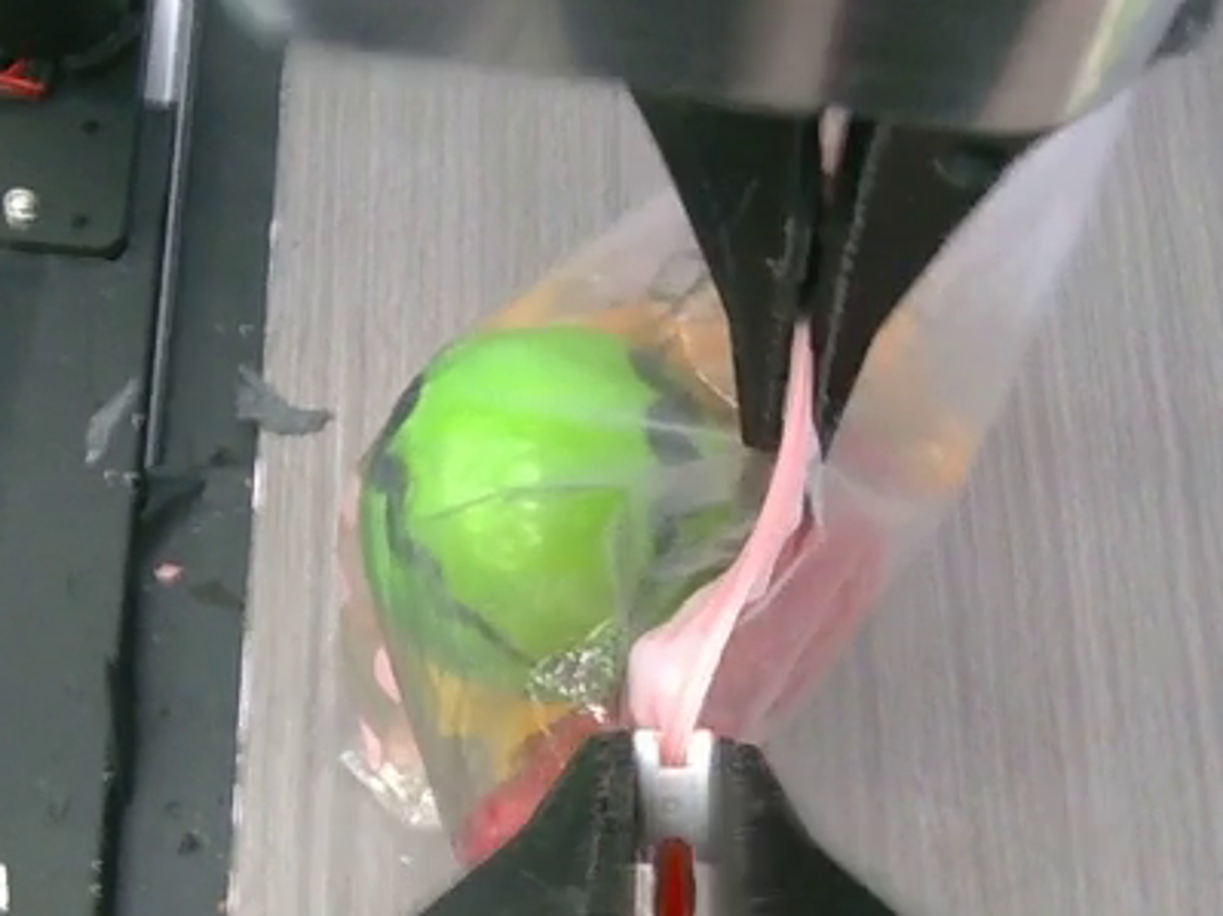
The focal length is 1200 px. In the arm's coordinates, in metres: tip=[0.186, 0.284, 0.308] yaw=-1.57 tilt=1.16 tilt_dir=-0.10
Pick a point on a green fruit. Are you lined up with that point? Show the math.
Green fruit: at (528, 507)
Going straight down, the gripper lands at: (678, 771)
Offset right in the picture ~ -0.015 m
Offset up in the picture ~ 0.060 m
Picture right, in the arm's axes = (cos(yaw), sin(yaw)) = (cos(-1.57), sin(-1.57)) = (0.001, -1.000)
Picture up, in the arm's axes = (-sin(yaw), cos(yaw)) = (1.000, 0.001)
Move = offset right * picture right + offset up * picture up = -0.015 * (0.001, -1.000) + 0.060 * (1.000, 0.001) = (0.060, 0.015) m
Target = tip + move = (0.186, 0.284) + (0.060, 0.015) = (0.246, 0.299) m
Length of the move = sqrt(0.060**2 + 0.015**2) = 0.062 m
Lined up (within 0.02 m)? 0.062 >= 0.02, so no
